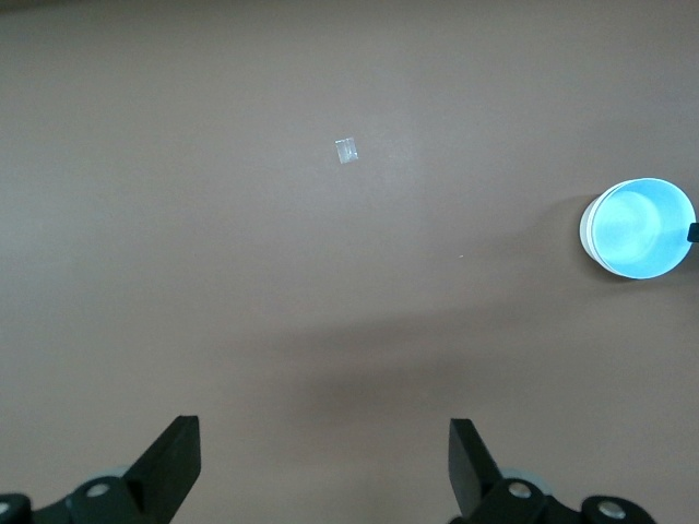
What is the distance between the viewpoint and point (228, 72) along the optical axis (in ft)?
1.785

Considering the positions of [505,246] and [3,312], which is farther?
[3,312]

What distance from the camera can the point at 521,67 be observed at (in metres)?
0.525

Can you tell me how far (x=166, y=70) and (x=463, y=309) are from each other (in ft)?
1.634

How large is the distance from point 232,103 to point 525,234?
417 millimetres

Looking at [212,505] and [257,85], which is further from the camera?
[212,505]

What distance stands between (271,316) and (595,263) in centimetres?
43.0

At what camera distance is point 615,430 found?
0.554m

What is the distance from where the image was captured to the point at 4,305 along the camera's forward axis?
1.933 feet

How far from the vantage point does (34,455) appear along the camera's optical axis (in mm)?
603

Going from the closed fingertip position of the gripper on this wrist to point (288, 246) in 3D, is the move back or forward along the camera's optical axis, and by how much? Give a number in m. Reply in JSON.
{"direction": "forward", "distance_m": 0.397}

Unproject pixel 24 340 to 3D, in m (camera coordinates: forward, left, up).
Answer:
(0.591, 0.463, -0.103)

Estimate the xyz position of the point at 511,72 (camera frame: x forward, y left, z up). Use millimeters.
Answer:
(526, -199, 243)

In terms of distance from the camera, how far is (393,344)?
1.845 ft

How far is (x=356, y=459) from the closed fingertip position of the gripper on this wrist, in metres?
0.458

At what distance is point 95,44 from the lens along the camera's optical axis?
1.798 feet

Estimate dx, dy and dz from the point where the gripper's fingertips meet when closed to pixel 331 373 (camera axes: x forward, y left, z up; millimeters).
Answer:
(405, 19, -82)

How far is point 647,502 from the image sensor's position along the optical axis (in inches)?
22.08

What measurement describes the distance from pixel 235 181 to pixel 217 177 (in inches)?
0.96

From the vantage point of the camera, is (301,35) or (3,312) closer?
(301,35)

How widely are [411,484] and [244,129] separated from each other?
0.525 meters

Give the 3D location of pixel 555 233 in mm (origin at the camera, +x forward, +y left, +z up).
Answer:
(543, -261, 43)

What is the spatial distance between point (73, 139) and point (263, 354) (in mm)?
386

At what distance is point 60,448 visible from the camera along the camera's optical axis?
1.972 ft

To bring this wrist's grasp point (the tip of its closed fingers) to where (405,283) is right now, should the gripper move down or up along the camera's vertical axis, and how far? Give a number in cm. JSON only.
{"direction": "up", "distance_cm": 4.0}
